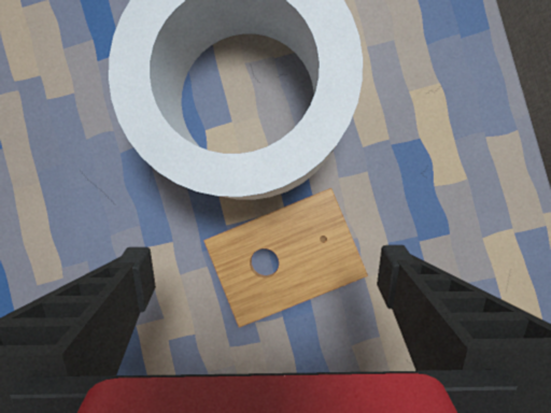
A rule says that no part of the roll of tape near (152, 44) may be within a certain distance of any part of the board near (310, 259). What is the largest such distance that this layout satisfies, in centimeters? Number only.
0.8
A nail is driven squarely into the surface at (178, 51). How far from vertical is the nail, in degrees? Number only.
90
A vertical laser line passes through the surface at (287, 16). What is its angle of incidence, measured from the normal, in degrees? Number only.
90
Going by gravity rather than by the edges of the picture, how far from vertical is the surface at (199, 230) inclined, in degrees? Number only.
90
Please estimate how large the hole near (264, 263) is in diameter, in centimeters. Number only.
1.6
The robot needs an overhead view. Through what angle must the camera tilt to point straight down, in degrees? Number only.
3
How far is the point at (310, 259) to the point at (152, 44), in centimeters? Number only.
13.0
